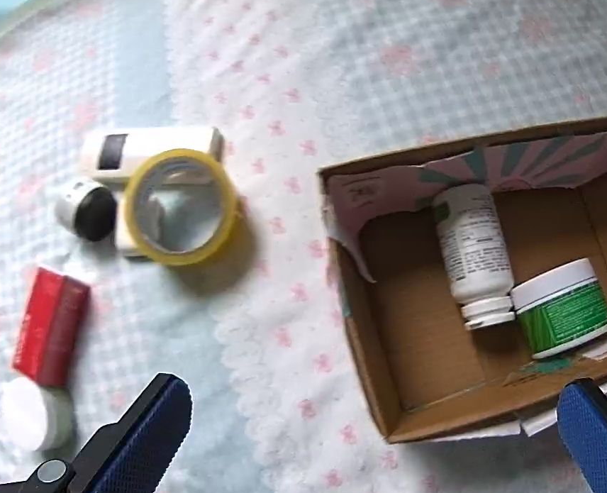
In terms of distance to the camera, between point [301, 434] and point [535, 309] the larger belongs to point [301, 434].
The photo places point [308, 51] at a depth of 16.5 inches.
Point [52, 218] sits 16.5 inches from the camera.
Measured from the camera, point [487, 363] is 12.2 inches away.
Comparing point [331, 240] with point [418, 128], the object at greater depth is point [418, 128].
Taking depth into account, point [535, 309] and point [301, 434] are 8.0 inches apart.
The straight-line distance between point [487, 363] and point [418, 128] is 8.5 inches.
